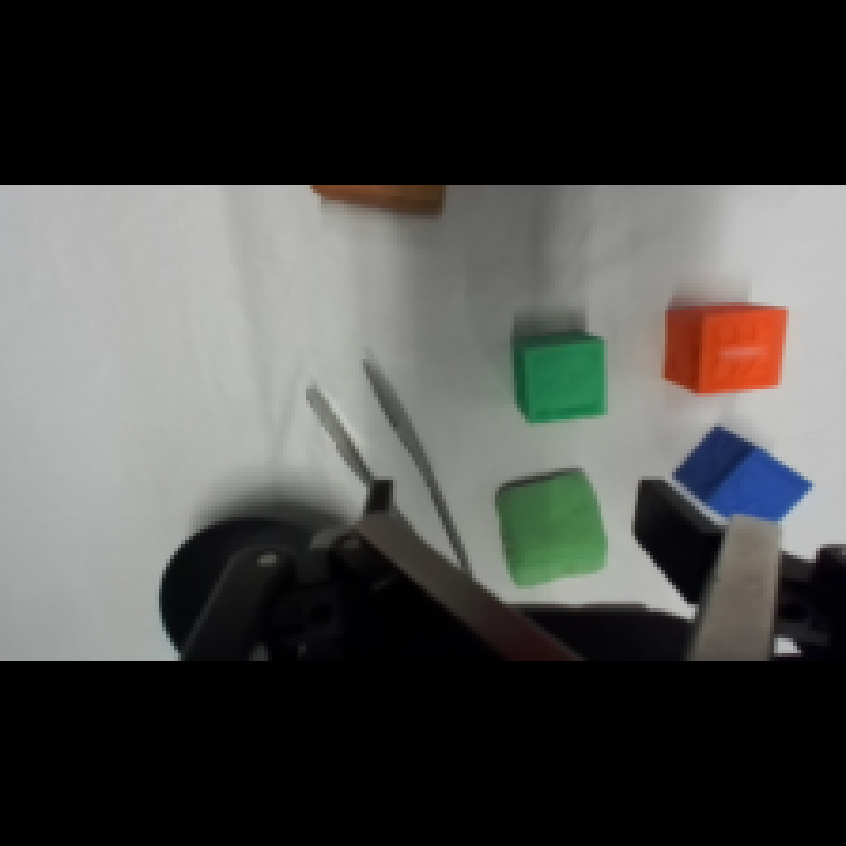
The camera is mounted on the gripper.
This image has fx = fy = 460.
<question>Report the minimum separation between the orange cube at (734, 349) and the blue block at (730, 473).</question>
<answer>~43mm</answer>
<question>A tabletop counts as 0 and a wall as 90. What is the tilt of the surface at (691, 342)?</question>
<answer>~88 degrees</answer>
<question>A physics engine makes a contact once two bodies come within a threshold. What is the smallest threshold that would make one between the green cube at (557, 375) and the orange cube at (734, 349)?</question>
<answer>~58mm</answer>
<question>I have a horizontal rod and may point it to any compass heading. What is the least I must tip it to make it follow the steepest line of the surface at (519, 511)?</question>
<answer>~31 degrees</answer>
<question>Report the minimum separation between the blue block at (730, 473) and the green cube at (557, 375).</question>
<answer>~104mm</answer>
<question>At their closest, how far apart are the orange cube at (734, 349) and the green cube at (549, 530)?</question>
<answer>~99mm</answer>
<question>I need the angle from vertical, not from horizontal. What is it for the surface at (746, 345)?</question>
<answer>~89 degrees</answer>
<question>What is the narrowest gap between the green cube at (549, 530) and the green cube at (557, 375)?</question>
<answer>~64mm</answer>
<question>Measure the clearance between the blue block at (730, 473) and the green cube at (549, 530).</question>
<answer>~69mm</answer>
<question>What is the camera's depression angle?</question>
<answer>~74 degrees</answer>
